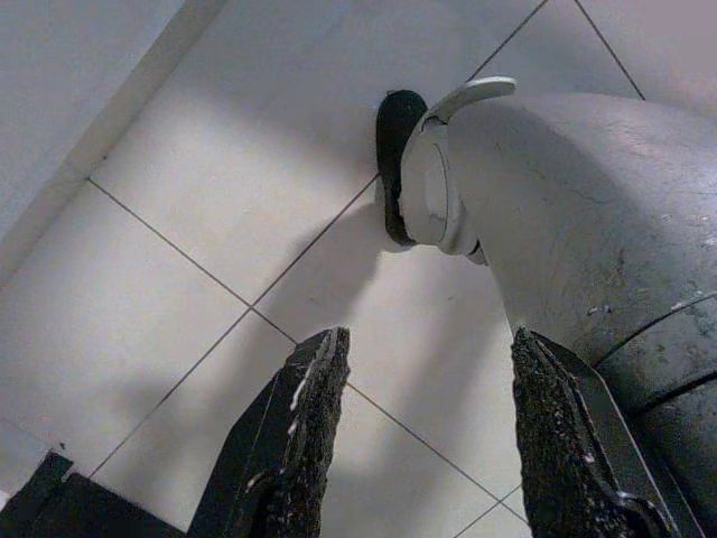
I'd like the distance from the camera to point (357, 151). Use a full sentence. Point (357, 151) appears at a camera distance of 604 millimetres.
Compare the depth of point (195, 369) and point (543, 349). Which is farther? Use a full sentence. Between point (195, 369) and point (543, 349), the object deeper in the scene is point (195, 369).
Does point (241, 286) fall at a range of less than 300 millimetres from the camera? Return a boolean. false
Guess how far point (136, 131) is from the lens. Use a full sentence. The image puts point (136, 131) at a depth of 565 millimetres.
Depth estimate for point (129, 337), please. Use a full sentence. Point (129, 337) is at a depth of 639 millimetres.
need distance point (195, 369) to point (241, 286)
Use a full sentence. Measured point to point, point (195, 369) and point (241, 286) are 143 millimetres apart.
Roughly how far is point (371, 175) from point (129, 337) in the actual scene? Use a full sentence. The distance of point (371, 175) from point (129, 337) is about 406 millimetres.
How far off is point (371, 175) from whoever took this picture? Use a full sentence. Looking through the camera, point (371, 175) is about 612 millimetres away.
